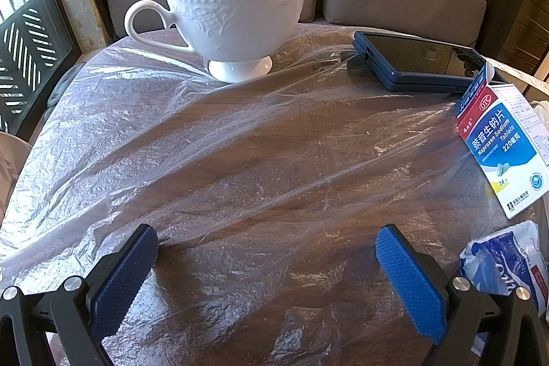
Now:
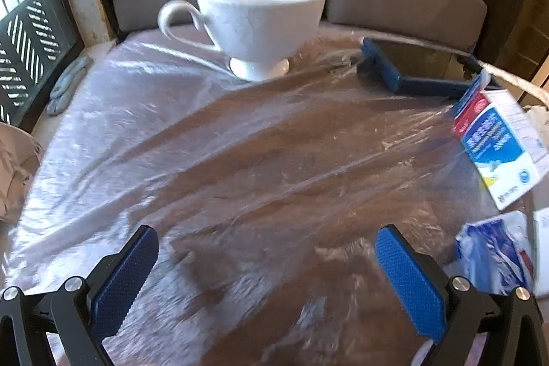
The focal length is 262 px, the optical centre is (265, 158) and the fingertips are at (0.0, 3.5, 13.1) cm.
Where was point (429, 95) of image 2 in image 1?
[428, 92]
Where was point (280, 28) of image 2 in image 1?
[252, 22]
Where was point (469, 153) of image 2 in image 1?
[474, 155]
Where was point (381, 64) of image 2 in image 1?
[374, 59]
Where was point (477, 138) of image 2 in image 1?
[483, 138]
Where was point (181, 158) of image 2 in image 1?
[150, 169]
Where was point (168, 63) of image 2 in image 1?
[146, 67]
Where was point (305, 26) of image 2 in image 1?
[283, 19]
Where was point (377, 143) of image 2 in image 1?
[369, 148]
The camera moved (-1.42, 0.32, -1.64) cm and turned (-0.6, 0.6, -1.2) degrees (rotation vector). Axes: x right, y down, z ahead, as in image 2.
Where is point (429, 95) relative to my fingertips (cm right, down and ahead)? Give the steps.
In image 1: (428, 92)
Lens distortion: too large to triangulate
Depth ≈ 18.1 cm
Right of the camera ≈ 13.5 cm
Down from the camera ≈ -5.2 cm
From the fingertips = (right, down, depth) − fingertips = (13.5, -5.2, 18.1) − (0.0, 3.5, 13.1) = (13.5, -8.7, 5.0) cm
Between the fingers? no
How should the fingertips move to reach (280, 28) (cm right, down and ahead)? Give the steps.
In image 1: (252, 22)
Lens distortion: too large to triangulate
Depth ≈ 13.8 cm
Right of the camera ≈ 0.8 cm
Down from the camera ≈ -7.5 cm
From the fingertips = (right, down, depth) − fingertips = (0.8, -7.5, 13.8) − (0.0, 3.5, 13.1) = (0.8, -11.0, 0.7) cm
Between the fingers? no
